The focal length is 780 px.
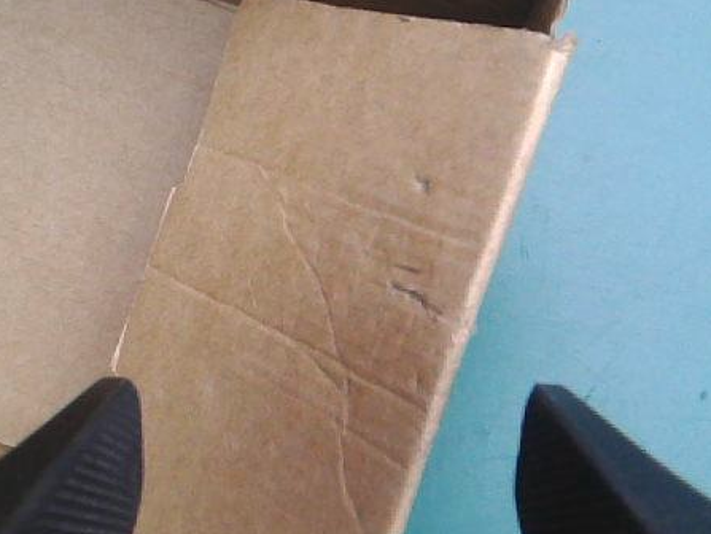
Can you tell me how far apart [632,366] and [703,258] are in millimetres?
43

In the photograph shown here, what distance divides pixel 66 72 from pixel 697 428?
249 millimetres

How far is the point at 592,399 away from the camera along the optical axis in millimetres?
275

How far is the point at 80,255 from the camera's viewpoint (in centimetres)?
27.8

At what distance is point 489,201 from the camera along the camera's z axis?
0.155m

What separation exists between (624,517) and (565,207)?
0.635 ft

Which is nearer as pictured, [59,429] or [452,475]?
[59,429]

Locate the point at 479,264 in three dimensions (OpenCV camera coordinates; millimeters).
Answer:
(24, -1, 154)

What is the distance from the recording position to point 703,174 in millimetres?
267

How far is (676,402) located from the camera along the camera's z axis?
0.273m

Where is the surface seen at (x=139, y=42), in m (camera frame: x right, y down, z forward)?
(-0.076, -0.079, 0.271)

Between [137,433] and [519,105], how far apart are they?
93 mm

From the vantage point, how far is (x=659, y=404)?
0.897ft

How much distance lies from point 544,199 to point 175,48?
5.44 inches

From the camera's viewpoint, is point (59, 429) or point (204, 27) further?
point (204, 27)

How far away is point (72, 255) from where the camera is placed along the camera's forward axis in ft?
0.911

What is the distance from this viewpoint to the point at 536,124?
0.154m

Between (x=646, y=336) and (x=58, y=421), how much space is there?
21.8 cm

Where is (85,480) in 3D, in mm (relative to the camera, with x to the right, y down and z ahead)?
(-33, 26, 96)

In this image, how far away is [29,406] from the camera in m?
0.280

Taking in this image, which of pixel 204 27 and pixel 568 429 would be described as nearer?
pixel 568 429
